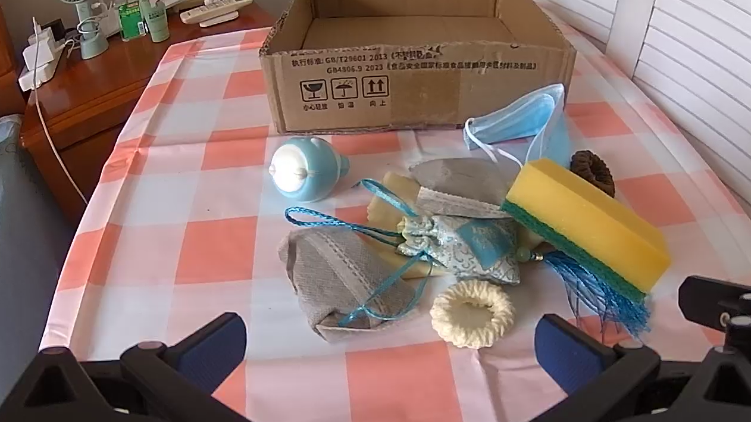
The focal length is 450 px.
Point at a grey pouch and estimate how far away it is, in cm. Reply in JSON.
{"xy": [335, 273], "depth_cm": 24.3}
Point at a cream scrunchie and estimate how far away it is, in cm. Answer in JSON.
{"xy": [477, 327], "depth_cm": 23.2}
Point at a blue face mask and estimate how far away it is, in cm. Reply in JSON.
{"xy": [537, 114], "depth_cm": 33.3}
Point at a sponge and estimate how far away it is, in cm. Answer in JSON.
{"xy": [550, 200], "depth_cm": 23.0}
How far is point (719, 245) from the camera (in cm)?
27.8
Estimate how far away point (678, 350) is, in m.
0.220
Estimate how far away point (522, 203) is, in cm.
23.8
